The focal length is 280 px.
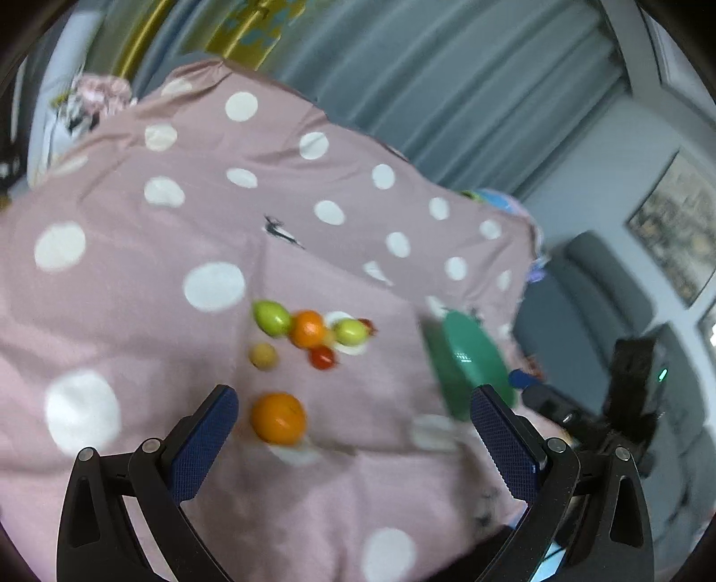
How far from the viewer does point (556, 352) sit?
0.767 m

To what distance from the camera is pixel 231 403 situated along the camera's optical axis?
9.8 cm

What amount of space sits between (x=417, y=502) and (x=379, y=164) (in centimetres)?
69.5

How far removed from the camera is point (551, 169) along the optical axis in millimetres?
1207

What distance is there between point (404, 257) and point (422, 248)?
0.243ft

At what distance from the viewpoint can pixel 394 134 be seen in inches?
38.11

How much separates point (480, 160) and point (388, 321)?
1202mm

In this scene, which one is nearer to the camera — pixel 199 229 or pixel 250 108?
pixel 199 229

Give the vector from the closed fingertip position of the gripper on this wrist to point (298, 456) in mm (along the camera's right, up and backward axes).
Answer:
(-45, -85, -61)

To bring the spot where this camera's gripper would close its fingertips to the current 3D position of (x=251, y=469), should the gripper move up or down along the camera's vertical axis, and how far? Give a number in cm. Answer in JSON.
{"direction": "down", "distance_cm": 8.5}

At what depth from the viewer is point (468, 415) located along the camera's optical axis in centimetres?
37.1

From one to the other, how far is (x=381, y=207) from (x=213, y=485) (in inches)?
25.94

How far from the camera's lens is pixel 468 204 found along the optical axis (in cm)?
77.5

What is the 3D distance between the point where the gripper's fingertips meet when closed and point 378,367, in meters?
0.241

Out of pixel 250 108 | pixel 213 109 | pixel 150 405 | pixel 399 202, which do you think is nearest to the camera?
pixel 150 405

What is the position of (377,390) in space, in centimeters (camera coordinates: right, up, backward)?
(2.8, -10.7, -33.8)

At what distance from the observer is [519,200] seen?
1.371 metres

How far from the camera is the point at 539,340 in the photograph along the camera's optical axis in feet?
2.624

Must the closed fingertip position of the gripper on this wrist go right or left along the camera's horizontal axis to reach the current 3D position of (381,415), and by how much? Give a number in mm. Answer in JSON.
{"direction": "right", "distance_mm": 32}

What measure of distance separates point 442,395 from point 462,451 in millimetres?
96

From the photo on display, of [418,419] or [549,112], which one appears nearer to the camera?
[418,419]

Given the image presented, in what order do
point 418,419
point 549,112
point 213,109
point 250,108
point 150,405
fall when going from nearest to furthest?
1. point 150,405
2. point 418,419
3. point 213,109
4. point 250,108
5. point 549,112

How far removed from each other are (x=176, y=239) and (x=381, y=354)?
1.027 ft

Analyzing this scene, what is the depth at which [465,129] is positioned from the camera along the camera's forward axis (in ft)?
3.279

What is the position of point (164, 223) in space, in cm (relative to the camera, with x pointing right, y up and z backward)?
(-24.1, 10.4, -27.7)

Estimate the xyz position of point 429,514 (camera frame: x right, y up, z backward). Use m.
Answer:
(0.085, -0.237, -0.239)

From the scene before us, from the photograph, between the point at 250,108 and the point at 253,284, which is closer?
the point at 253,284
